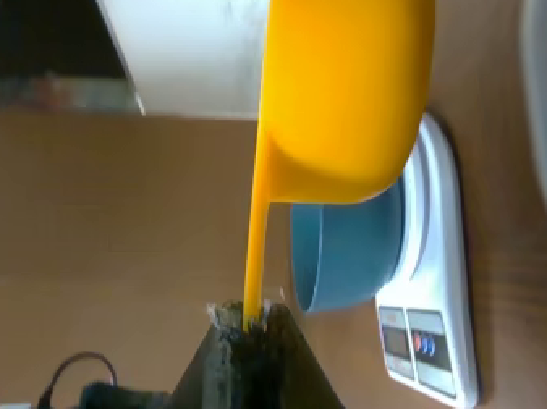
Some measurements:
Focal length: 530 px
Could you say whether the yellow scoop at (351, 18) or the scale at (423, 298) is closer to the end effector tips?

yellow scoop

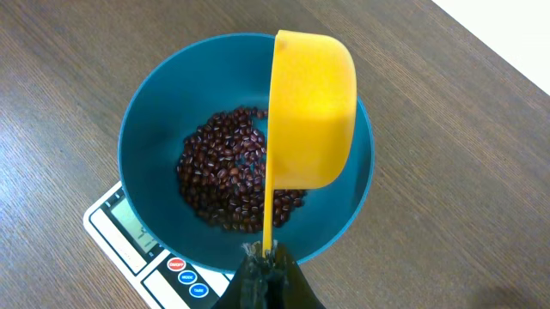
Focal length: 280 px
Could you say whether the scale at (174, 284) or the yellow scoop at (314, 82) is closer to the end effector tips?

yellow scoop

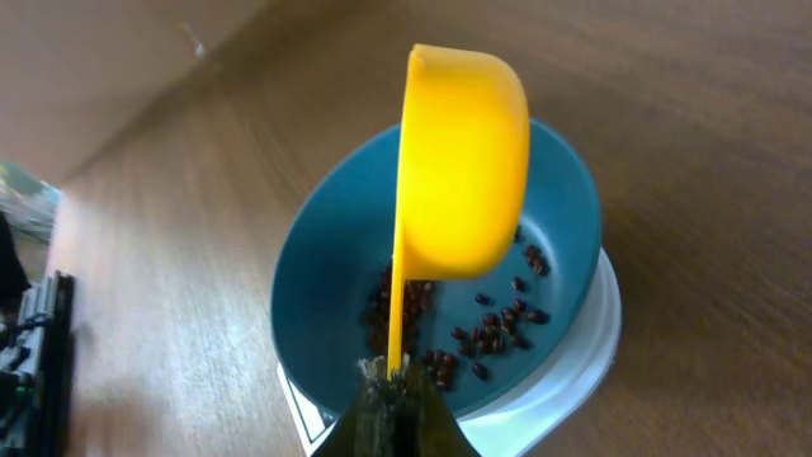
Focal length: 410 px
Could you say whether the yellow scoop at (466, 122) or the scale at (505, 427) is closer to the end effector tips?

yellow scoop

